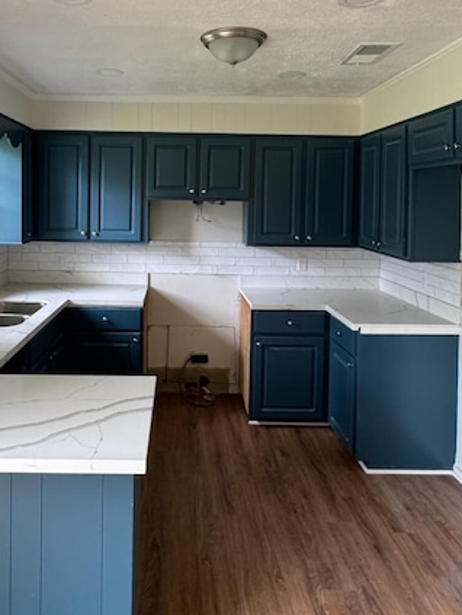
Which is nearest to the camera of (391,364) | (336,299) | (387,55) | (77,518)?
(77,518)

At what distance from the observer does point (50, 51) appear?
257 centimetres

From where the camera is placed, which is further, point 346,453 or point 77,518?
point 346,453

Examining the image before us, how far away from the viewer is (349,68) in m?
3.05

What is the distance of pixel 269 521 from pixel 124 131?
2.81 m

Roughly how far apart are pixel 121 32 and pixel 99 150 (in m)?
1.69

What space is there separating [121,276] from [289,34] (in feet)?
8.45

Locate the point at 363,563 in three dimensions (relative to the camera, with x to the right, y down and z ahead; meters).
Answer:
(0.57, 1.11, 2.67)

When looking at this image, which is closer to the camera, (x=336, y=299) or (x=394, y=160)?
(x=394, y=160)

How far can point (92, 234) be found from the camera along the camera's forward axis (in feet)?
13.2

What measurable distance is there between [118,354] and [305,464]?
1469mm

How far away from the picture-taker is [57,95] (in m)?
3.71

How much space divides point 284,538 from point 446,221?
78.3 inches

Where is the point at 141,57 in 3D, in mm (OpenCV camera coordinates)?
(-497, -1400, 2714)

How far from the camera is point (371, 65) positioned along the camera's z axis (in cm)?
299

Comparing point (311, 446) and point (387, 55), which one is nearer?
point (387, 55)

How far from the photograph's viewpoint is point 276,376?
399 cm

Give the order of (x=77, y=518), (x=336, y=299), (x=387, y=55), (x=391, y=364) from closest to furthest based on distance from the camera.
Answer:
(x=77, y=518) < (x=387, y=55) < (x=391, y=364) < (x=336, y=299)

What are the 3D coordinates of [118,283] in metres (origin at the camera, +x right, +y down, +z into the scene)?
(-0.96, -0.23, 4.38)

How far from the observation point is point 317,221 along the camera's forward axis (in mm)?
4151

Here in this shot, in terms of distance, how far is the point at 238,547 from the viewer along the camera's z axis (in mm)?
2689

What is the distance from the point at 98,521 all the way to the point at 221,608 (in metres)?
0.82

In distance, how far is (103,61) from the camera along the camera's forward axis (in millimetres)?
2801
